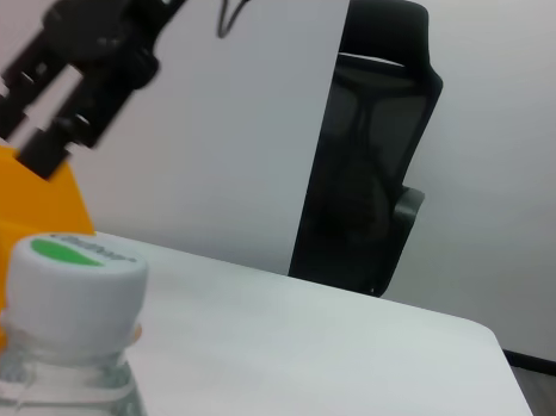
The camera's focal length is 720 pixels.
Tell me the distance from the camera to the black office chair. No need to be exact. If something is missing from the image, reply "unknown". 2.3 m.
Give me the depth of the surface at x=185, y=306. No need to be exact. 0.7 m.
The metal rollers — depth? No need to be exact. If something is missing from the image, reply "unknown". unknown
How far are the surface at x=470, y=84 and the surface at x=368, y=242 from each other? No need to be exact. 0.7 m.
